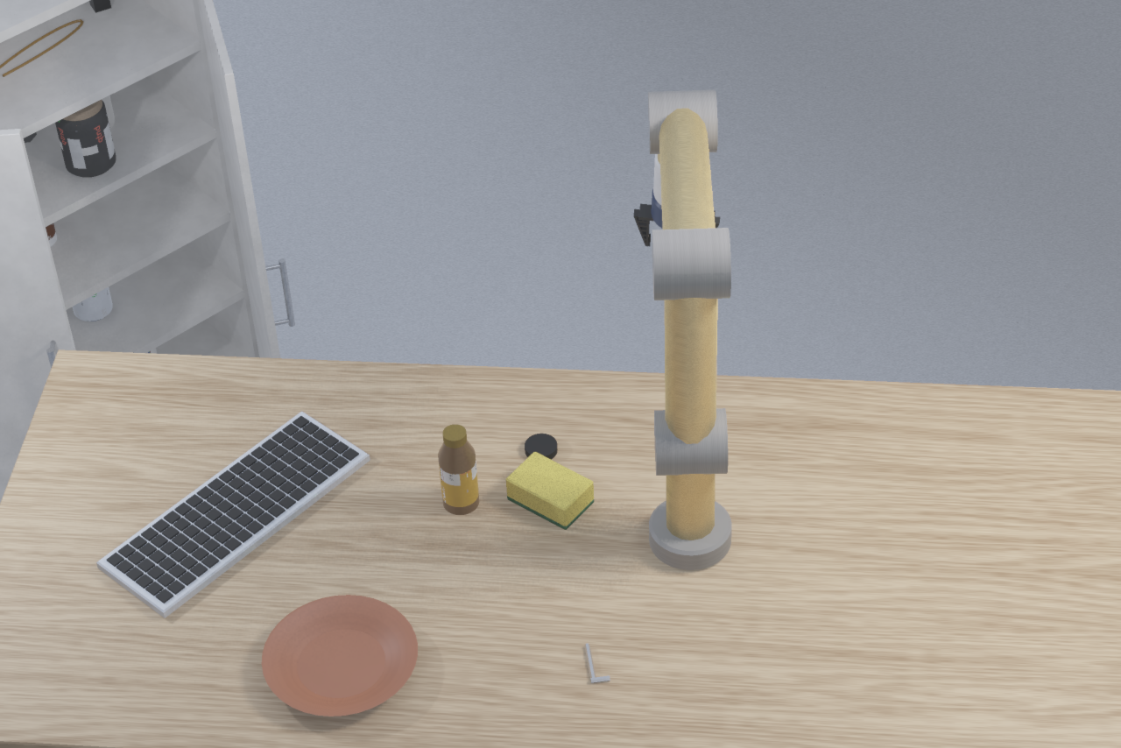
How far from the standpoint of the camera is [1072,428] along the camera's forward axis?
117.34 inches

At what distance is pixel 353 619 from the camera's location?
277.2 cm

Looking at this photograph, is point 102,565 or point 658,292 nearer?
point 658,292

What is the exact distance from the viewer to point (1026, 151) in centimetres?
472.4

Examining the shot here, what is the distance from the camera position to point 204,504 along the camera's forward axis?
9.555ft

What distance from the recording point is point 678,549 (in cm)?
280.2

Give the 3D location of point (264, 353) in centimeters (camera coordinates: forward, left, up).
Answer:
(403.8, 53.0, 3.7)

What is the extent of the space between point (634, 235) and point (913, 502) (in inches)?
69.39

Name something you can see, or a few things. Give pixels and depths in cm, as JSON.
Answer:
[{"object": "sponge", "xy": [550, 490], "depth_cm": 287.8}, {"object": "keyboard", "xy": [232, 513], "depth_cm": 289.9}]

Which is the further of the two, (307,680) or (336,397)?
(336,397)

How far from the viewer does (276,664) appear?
271.7 centimetres

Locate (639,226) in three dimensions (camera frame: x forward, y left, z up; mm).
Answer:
(3084, -109, 202)

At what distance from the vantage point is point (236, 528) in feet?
9.448

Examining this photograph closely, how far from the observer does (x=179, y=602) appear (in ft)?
9.194

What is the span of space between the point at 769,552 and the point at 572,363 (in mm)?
1499

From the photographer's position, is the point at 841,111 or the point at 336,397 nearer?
the point at 336,397

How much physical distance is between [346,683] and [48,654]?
37.5 centimetres

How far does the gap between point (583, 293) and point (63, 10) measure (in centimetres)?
127.8
